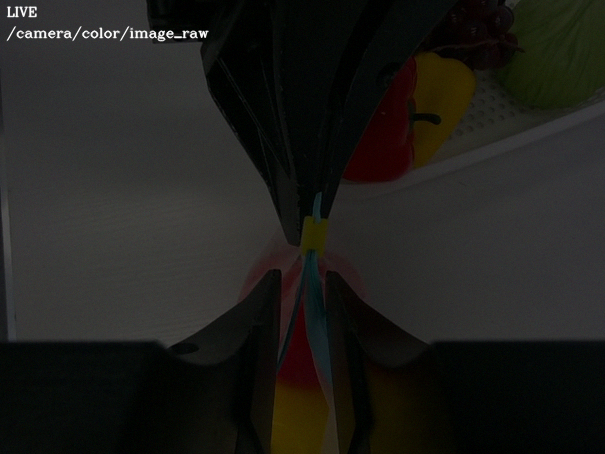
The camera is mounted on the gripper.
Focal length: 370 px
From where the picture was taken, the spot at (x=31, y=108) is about 12.4 inches away.
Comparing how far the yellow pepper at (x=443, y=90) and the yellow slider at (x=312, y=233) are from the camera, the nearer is the yellow slider.
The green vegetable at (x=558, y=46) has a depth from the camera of 11.2 inches.
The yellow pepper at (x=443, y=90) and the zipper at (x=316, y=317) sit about 8.2 inches from each other.
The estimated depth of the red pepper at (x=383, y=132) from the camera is 8.1 inches.
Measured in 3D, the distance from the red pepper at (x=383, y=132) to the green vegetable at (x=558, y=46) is 7.7 inches.
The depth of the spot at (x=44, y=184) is 12.1 inches.
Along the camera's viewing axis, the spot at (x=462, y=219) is 13.3 inches out.
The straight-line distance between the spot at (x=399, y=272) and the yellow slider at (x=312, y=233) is 8.0 inches.
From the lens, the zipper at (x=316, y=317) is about 5.8 inches away.
